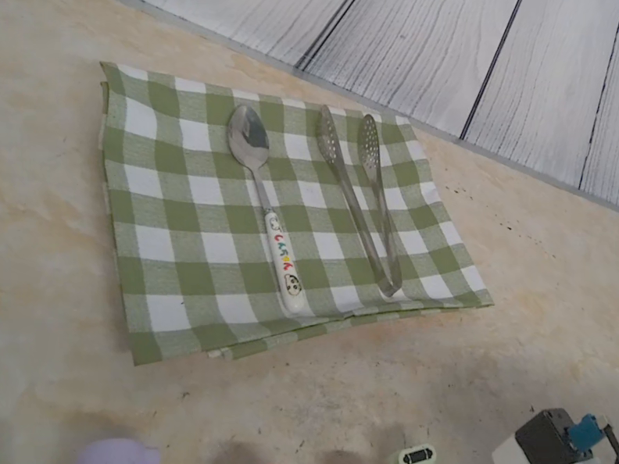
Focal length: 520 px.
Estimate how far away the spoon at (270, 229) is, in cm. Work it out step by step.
Actual span: about 17.6 cm
Endpoints: (239, 104), (292, 316)
Span in pixels = sqrt((292 - 239)^2 + (316 - 104)^2) = 219 px
Distance from the camera = focal length * actual span / span in pixels = 520 * 17.6 / 219 = 41.8 cm
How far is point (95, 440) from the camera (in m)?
0.259
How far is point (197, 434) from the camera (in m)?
0.312
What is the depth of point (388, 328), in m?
0.435
